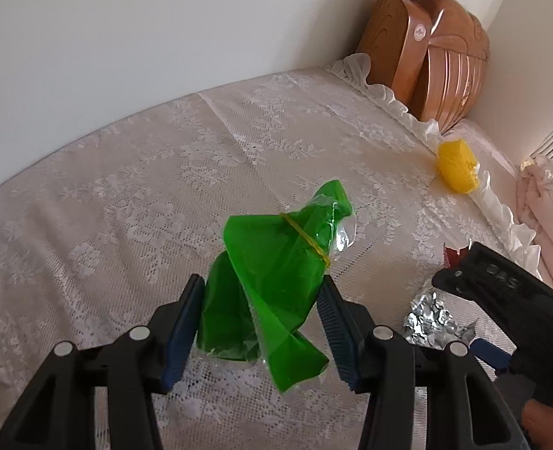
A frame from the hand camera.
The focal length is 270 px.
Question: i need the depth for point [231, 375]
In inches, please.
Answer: roughly 6.4 inches

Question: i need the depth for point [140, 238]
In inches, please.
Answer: roughly 7.8 inches

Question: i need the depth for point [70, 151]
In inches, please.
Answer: roughly 9.1 inches

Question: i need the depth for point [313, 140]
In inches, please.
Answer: roughly 12.0 inches

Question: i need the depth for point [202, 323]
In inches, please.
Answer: roughly 3.8 inches

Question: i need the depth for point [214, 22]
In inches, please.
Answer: roughly 9.8 inches

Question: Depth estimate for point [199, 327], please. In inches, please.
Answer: roughly 3.8 inches

